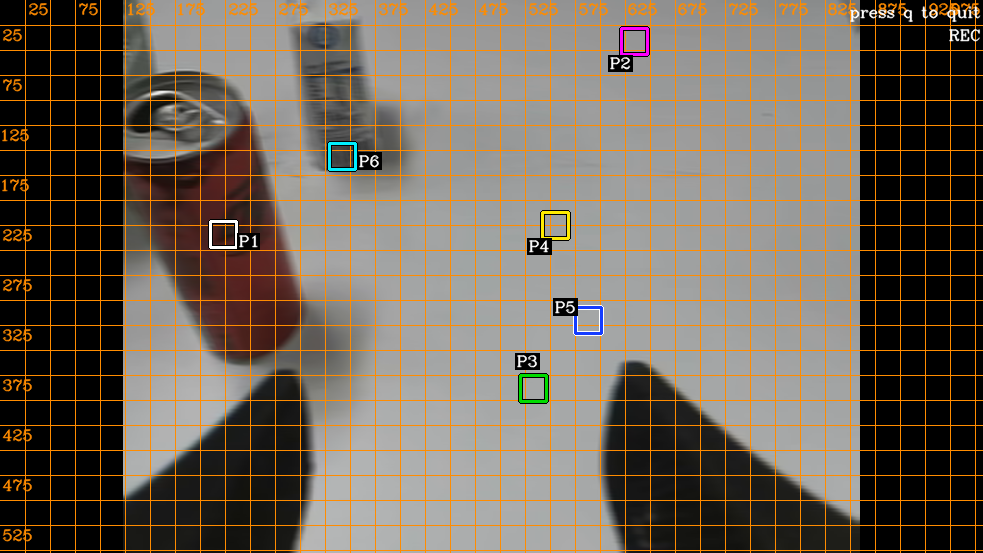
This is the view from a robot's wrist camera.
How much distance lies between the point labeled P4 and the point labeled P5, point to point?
around 2.8 in
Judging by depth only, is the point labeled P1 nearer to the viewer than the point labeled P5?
yep
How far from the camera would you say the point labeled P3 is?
around 14.0 in
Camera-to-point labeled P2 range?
around 21.6 in
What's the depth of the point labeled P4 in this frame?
around 16.8 in
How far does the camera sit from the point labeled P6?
around 17.4 in
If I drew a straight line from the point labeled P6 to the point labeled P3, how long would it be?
around 7.7 in
